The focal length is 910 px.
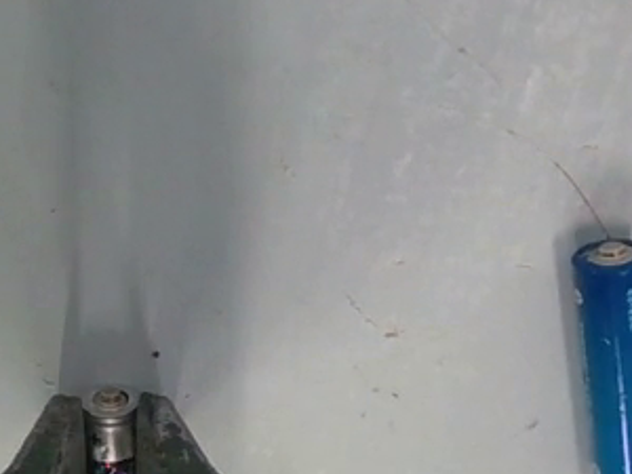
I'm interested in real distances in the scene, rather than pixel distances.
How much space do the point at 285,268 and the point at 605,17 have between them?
0.054 metres

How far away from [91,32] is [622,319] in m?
0.084

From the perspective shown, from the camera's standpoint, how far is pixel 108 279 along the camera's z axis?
0.138 m

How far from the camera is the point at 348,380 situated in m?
0.148

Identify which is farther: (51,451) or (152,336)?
(152,336)

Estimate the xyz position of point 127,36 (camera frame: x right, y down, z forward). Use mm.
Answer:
(-26, -28, 125)

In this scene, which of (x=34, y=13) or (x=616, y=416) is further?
(x=616, y=416)

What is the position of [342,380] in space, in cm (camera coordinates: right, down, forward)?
(0.4, 2.3, 14.8)

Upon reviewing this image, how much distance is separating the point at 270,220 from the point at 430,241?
24 mm

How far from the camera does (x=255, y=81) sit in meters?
0.129

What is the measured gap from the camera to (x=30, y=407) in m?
0.145

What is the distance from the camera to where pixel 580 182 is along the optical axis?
13.9 centimetres

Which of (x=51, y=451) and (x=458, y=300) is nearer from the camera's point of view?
(x=51, y=451)

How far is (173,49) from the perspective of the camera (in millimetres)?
126

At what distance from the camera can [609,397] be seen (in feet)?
0.473

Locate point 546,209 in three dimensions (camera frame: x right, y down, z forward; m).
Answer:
(0.032, -0.004, 0.140)

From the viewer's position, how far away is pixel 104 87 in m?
0.127

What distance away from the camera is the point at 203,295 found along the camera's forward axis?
140 mm

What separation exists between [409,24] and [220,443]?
0.072 m

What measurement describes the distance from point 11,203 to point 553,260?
0.264ft

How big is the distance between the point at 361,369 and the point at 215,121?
46 millimetres
